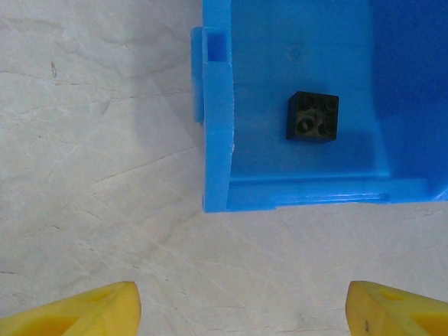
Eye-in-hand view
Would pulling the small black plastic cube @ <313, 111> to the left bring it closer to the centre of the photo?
yes

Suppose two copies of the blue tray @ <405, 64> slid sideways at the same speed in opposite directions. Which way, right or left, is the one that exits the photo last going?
left

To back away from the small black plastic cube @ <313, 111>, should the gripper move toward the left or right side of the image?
left

